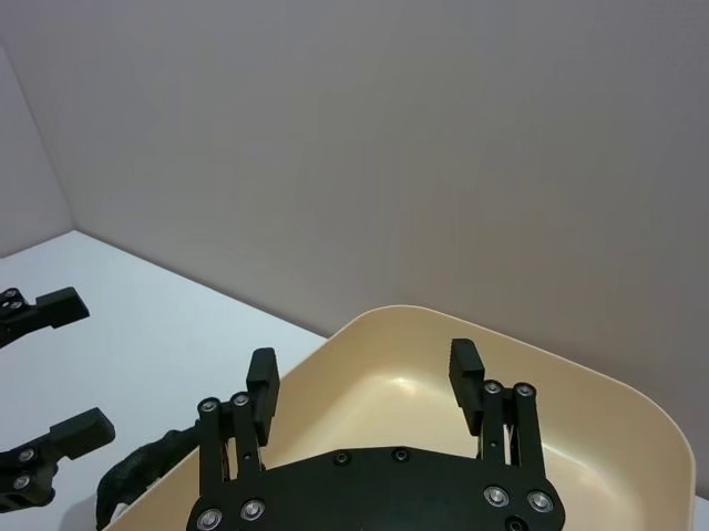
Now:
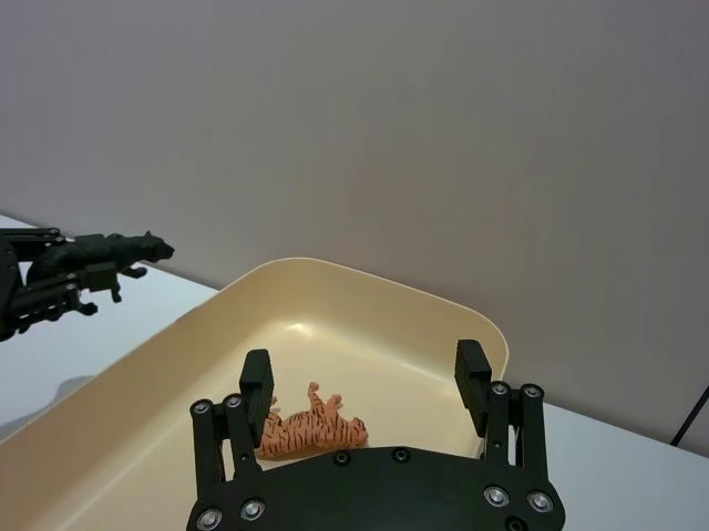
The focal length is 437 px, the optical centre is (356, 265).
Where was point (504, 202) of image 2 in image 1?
[684, 257]
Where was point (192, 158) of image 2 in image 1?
[287, 191]
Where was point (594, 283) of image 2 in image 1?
out of view
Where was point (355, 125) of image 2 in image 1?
[485, 159]
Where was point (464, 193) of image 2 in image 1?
[626, 242]
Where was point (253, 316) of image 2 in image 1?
[352, 370]
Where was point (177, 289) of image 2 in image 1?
[266, 326]
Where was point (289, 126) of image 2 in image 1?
[402, 159]
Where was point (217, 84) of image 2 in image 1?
[320, 112]
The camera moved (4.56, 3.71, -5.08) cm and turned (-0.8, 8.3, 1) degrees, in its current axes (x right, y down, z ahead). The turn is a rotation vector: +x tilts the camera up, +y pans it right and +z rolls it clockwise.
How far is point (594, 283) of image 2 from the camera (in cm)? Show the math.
In image 1: out of view, so can't triangulate
Depth by eye ≈ 34.4 cm
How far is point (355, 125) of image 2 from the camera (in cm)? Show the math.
In image 1: (485, 159)
Lens distortion: small
With the camera's turn undone = (485, 159) rotated by (0.8, -8.3, -1) degrees = (417, 154)
Disparity in x = 417 - 355 = 62 px
Pixels from centre = 417 - 356 = 61 px
Depth = (focal length × move right - pixels from centre × move ahead) / disparity = (437 × 4.56 - 61 × (-5.08)) / 62 = (1992.72 - (-309.88)) / 62 = 2302.6 / 62 = 37.1 cm
